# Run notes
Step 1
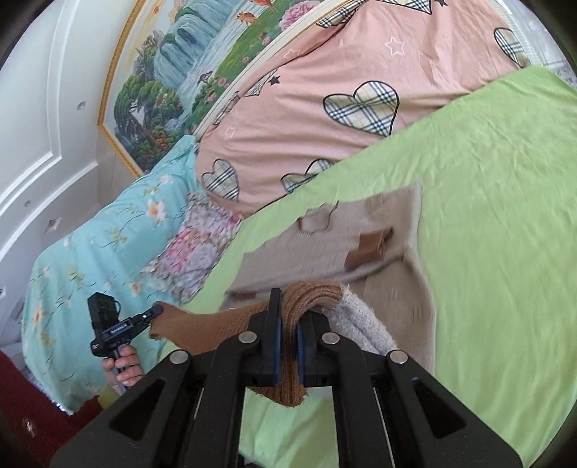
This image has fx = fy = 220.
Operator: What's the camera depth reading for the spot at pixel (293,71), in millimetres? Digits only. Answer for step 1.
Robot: 518
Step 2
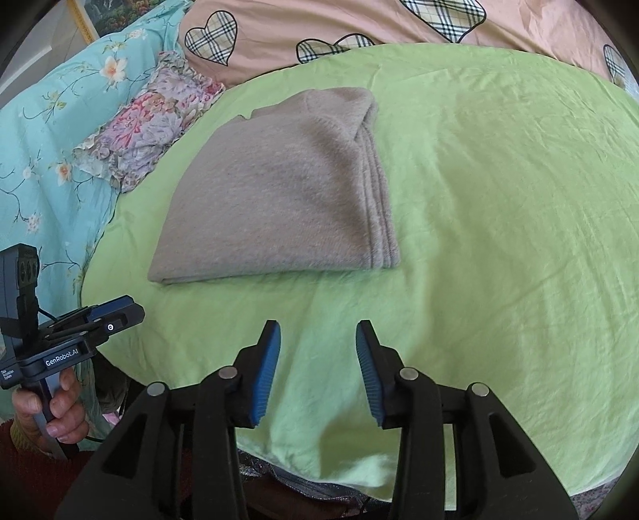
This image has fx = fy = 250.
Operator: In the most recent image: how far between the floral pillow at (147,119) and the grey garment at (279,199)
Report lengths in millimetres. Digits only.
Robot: 595
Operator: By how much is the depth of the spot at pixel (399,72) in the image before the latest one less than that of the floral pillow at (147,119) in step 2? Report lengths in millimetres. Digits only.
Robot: 60
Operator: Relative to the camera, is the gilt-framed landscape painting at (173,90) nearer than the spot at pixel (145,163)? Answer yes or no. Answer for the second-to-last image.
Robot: Yes.
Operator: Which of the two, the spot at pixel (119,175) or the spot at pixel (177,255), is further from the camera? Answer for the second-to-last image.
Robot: spot at pixel (119,175)
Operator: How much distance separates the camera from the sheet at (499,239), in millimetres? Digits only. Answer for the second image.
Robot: 141
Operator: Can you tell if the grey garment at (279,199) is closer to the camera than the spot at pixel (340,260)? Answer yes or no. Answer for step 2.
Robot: No.
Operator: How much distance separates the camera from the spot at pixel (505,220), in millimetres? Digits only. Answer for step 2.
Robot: 144
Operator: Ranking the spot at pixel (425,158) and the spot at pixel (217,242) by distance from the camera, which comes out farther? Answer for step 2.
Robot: spot at pixel (425,158)
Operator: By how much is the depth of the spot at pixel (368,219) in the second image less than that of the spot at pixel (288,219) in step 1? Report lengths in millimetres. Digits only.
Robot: 490
